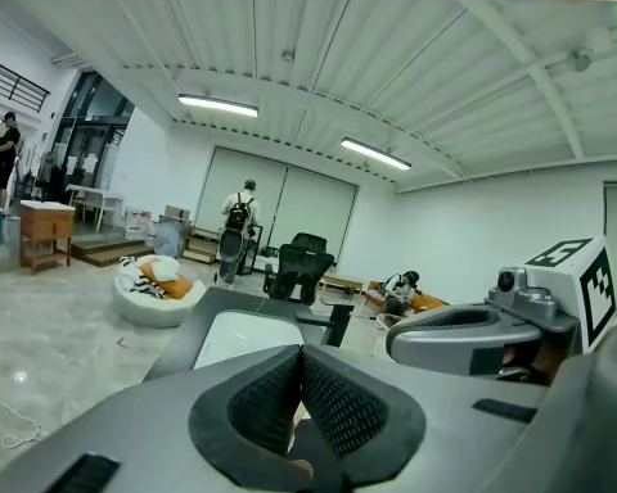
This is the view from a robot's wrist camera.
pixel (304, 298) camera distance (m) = 1.961
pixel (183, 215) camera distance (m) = 4.066
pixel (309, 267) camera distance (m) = 1.888
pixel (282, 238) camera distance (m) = 4.757
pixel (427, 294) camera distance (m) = 3.323
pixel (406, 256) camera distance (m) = 4.293
